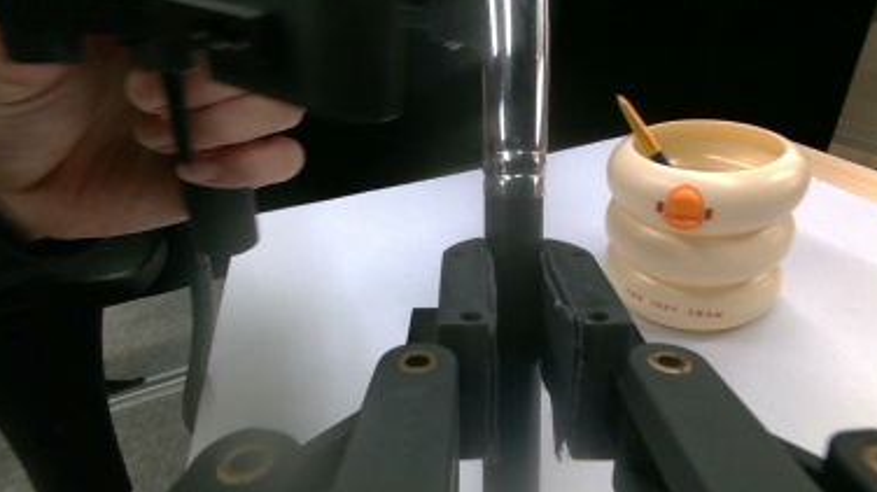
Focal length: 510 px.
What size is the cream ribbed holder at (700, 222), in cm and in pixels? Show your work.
Physical size ≈ 12.5 cm
Edge pixels: (682, 328), (717, 121)
Size in pixels = √((717 - 682)² + (328 - 121)²) = 210 px
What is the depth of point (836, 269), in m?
0.321
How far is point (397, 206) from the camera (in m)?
0.484
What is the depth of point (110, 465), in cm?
42.3
